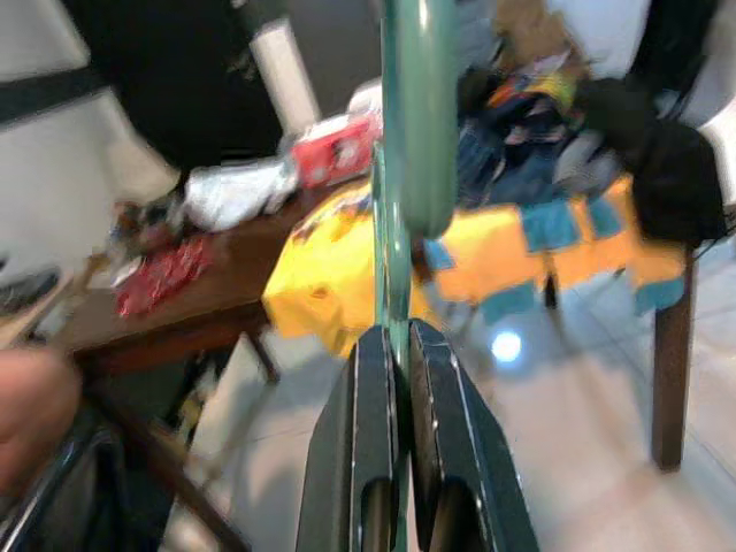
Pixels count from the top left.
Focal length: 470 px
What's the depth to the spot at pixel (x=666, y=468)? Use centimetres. 97.4 centimetres
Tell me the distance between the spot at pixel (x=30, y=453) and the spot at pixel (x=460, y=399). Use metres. 0.727 metres
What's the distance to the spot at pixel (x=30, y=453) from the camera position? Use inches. 23.8 inches
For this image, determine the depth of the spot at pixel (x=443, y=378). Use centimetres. 8.0 centimetres
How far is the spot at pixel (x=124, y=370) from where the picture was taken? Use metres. 0.794 metres
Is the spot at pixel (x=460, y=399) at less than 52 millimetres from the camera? no
